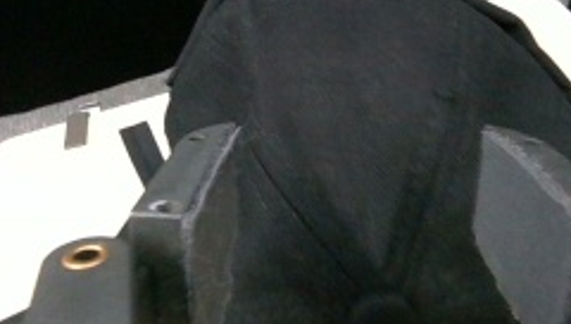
3D distance between the spot at 429,94 and the spot at 431,244 = 1.5 in
the spot at 129,84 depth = 52.6 in
est. distance the spot at 22,217 to the spot at 129,84 = 36.8 in
range to the spot at 265,34 = 6.0 in
more remote of the spot at 429,94 and the spot at 22,217 = The spot at 22,217
spatial distance the spot at 105,229 to the spot at 524,127 = 14.5 in
range to the spot at 524,127 = 5.5 in
the spot at 105,229 observed depth = 17.1 in
